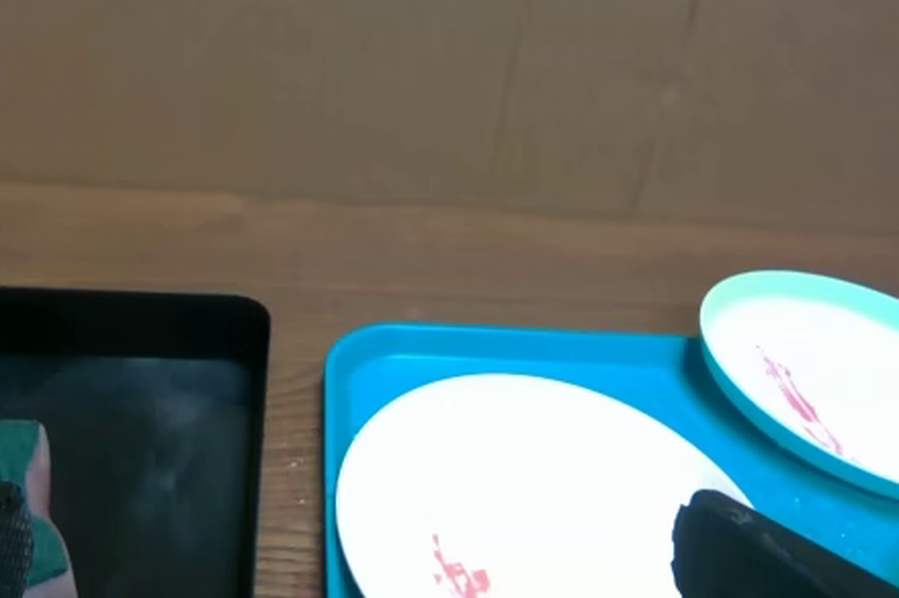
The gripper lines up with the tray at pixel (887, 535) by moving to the right.
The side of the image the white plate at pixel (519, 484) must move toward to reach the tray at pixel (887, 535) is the right.
